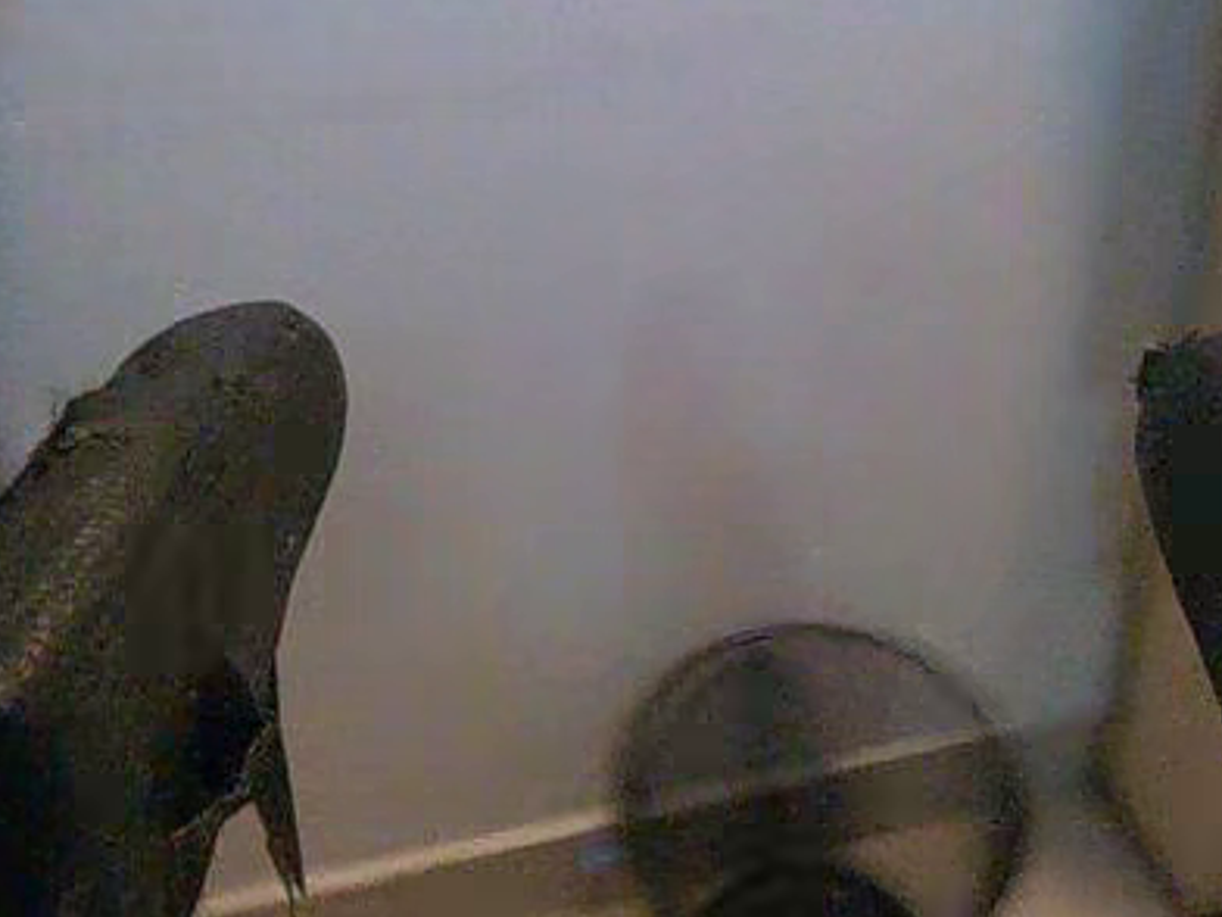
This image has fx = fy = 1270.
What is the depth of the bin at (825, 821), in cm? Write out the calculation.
Real size ≈ 28.3 cm
Edge pixels: (615, 821), (1024, 821)
Size in the image = 1024 - 615 = 409 px
Depth = focal length * real size / size in the image = 1270 * 28.3 / 409 = 87.9 cm
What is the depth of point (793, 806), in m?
0.938
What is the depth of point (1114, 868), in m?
0.938
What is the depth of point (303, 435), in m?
0.090
